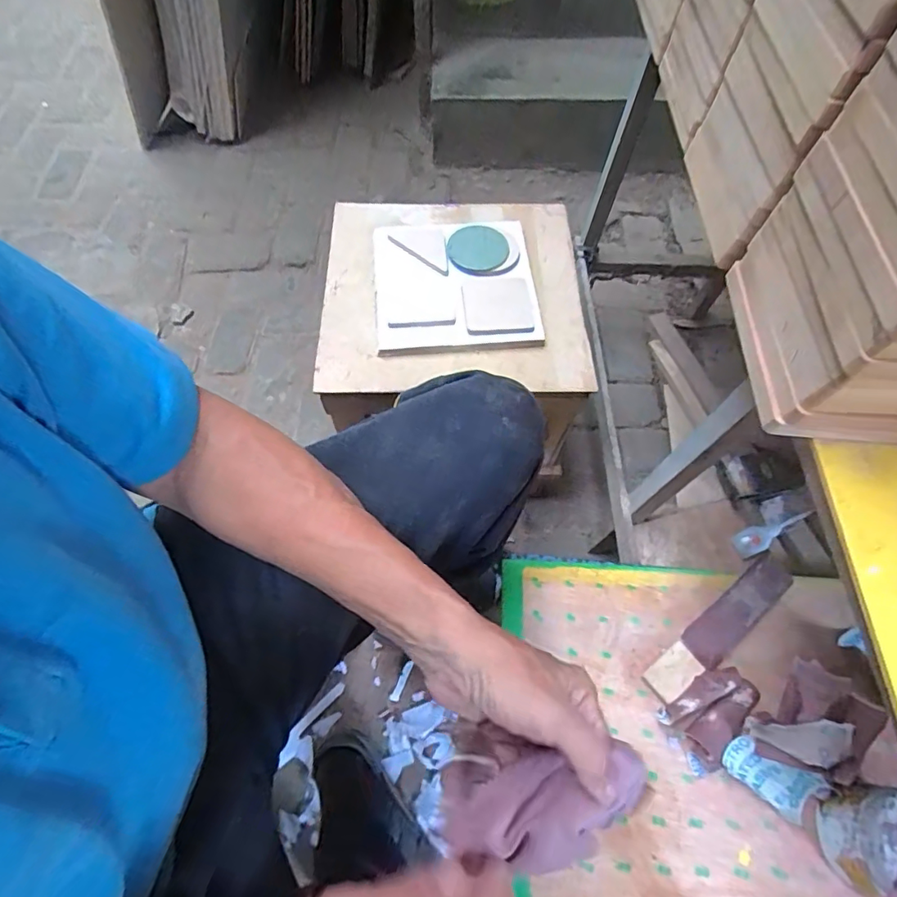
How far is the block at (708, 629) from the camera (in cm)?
63.1
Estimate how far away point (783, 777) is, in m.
0.536
